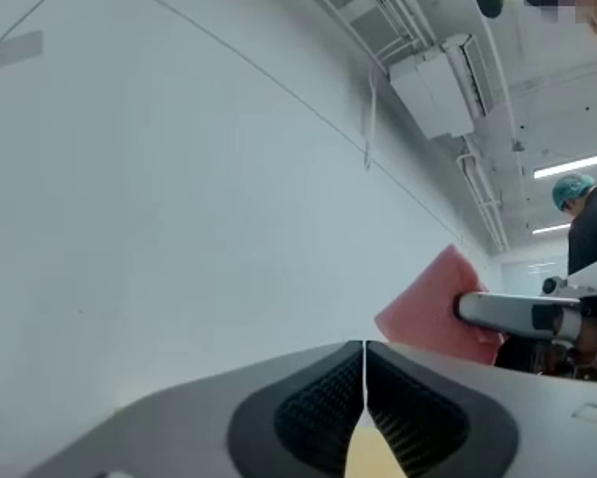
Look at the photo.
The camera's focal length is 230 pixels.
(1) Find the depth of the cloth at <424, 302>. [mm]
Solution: 171 mm
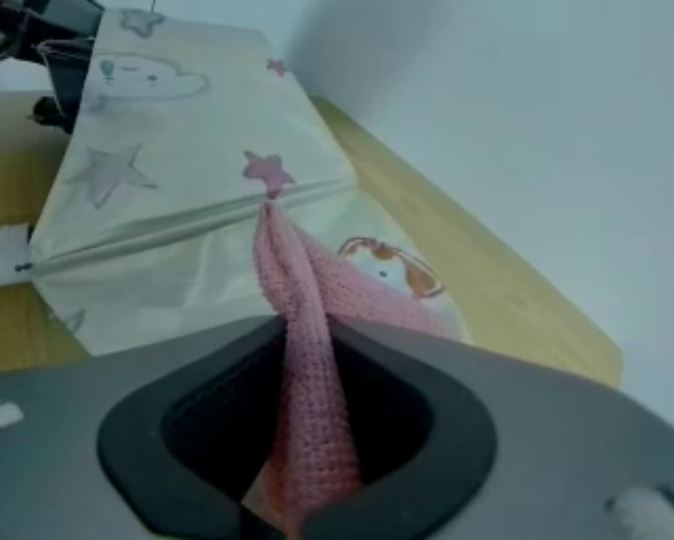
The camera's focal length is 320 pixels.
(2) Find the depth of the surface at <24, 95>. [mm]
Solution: 227 mm
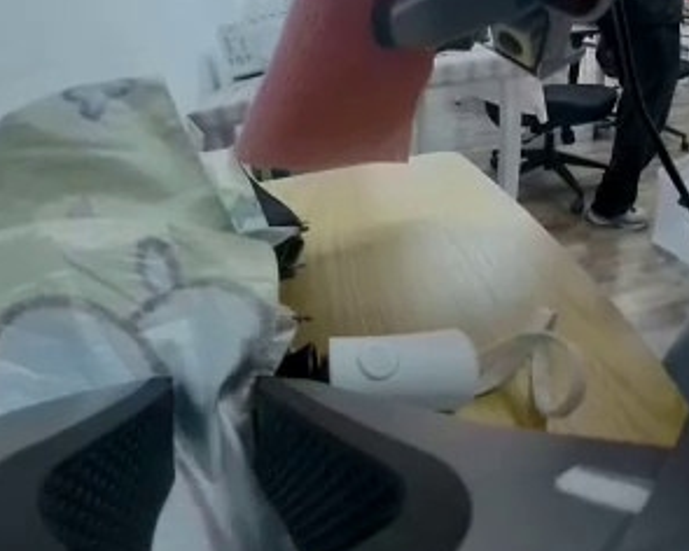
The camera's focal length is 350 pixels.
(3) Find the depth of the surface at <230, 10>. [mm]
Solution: 1819 mm
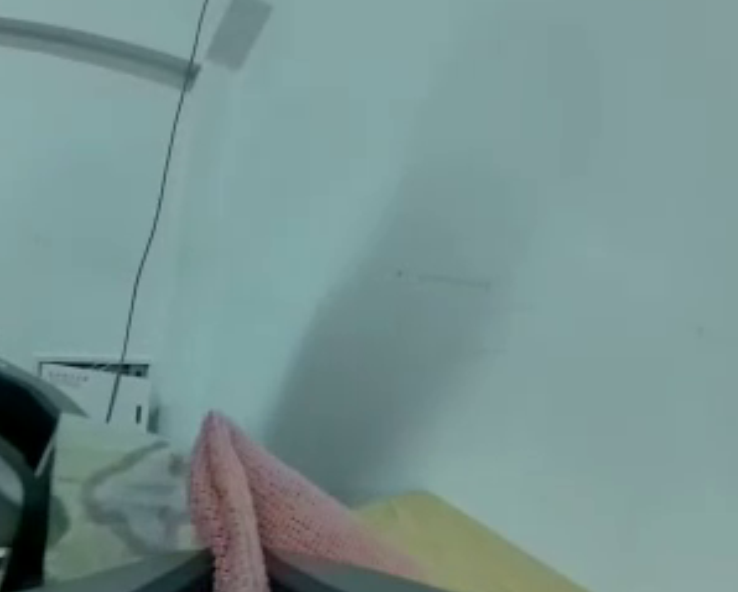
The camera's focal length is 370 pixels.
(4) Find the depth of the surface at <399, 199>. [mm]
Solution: 534 mm
